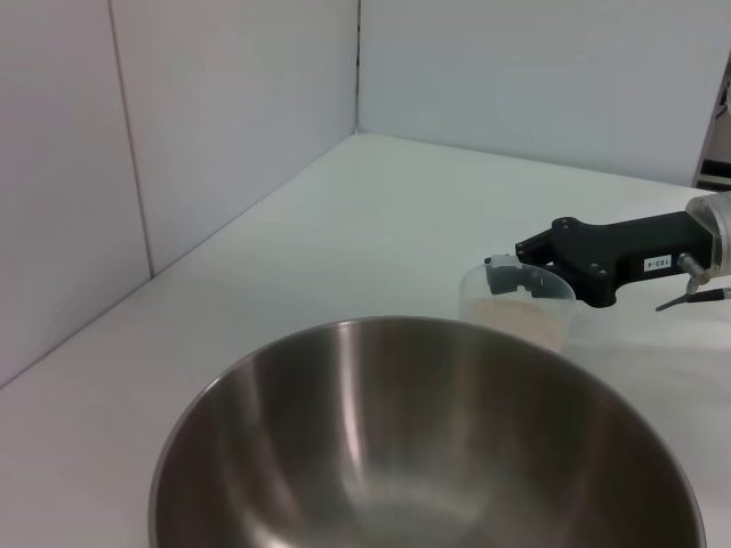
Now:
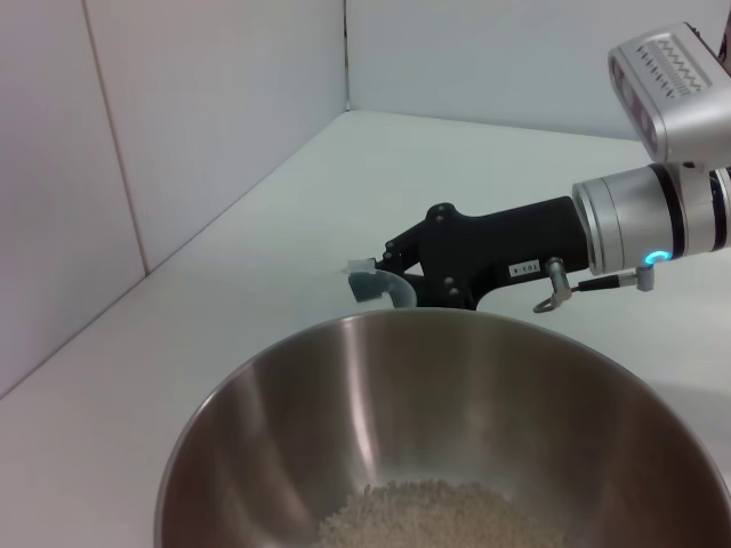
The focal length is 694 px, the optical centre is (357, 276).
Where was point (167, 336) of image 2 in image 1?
[170, 334]
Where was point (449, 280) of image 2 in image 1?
moved
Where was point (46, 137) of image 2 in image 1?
[71, 138]
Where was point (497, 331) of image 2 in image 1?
[484, 343]
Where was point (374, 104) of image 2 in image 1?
[381, 129]
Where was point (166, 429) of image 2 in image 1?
[165, 421]
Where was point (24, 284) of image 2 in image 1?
[39, 276]
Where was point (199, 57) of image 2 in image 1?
[218, 73]
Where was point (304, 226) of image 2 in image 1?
[307, 240]
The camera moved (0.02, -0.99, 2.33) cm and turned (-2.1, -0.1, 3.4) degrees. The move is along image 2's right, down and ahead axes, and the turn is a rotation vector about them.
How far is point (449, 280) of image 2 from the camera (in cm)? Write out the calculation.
Same point in image 1: it moved, so can't triangulate
Depth by eye ≈ 40.5 cm
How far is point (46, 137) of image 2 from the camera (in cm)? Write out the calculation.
Same point in image 1: (71, 138)
Lens distortion: small
With the camera's turn undone = (71, 138) rotated by (2.1, 0.1, -3.4) degrees = (62, 129)
Shift in x = 62 − 46 = 16 px
Pixels from centre = 62 − 357 = -295 px
Depth = (focal length × move right − pixels from centre × move ahead) / shift = (694 × 0.02 − (-295) × 2.33) / 16 = (13.88 − (-687.35)) / 16 = 701.23 / 16 = 43.8 cm
